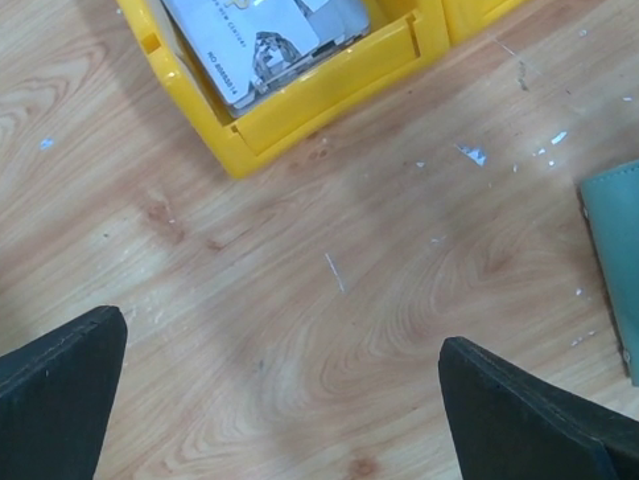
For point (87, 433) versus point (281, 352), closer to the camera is point (87, 433).
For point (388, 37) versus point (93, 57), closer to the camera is point (388, 37).
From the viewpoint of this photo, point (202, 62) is 283 mm away.
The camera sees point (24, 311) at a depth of 304 mm.
